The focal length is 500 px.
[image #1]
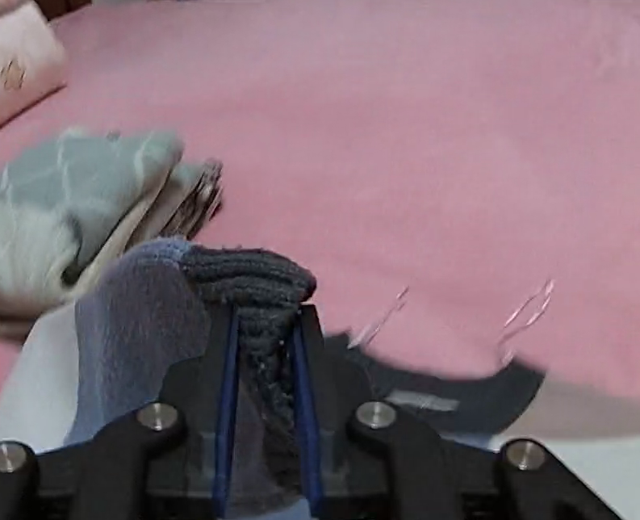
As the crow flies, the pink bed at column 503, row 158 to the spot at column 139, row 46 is 1005 millimeters.
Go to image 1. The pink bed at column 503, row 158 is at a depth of 557 millimeters.
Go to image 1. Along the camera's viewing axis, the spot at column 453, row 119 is 645 millimeters out.
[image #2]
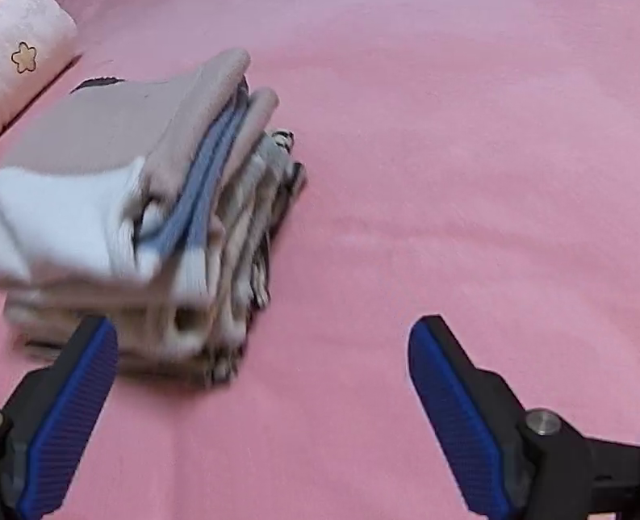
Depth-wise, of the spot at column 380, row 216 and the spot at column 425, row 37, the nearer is the spot at column 380, row 216.
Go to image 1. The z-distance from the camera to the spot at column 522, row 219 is 470 millimeters.
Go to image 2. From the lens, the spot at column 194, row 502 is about 309 millimeters away.
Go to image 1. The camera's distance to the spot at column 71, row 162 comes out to 464 millimeters.
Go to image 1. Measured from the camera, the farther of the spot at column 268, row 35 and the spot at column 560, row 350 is the spot at column 268, row 35.
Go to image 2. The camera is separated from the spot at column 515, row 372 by 324 millimeters.
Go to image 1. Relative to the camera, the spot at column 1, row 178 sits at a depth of 449 millimeters.
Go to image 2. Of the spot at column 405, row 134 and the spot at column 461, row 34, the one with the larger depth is the spot at column 461, row 34.
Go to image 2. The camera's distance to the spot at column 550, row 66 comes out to 525 millimeters.
